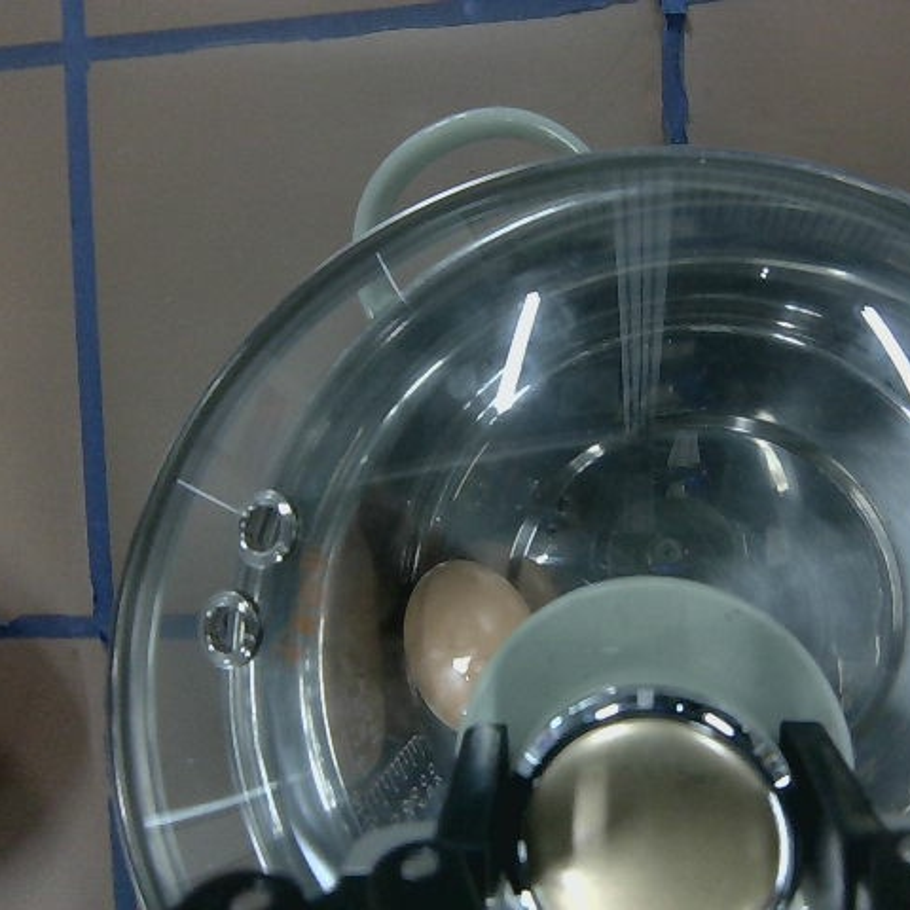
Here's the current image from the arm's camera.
In which lateral direction, left or right, does the egg seen at <461, 615> sit relative to the gripper?
[A] right [B] left
B

After going 2 inches forward, am I still short of the egg seen at <461, 615>?
[A] No [B] Yes
B

